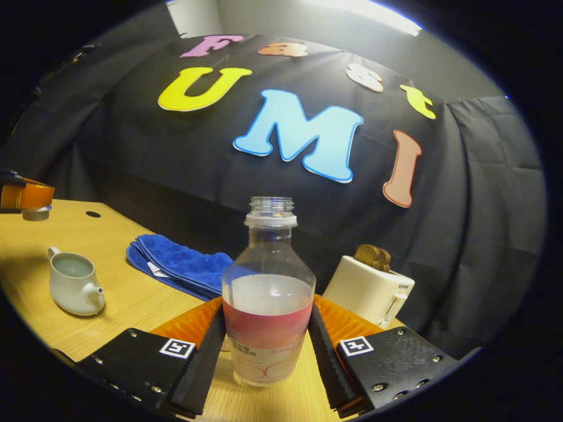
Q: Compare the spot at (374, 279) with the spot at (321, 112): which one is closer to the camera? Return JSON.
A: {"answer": "spot at (374, 279)"}
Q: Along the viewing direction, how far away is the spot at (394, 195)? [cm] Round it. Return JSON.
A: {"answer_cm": 53}
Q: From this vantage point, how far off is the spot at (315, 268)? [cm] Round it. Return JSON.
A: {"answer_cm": 52}
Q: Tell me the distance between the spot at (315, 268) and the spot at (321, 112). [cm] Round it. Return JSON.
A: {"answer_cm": 56}
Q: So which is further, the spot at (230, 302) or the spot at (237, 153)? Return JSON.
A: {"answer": "spot at (237, 153)"}
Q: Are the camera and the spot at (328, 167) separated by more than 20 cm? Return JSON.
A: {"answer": true}
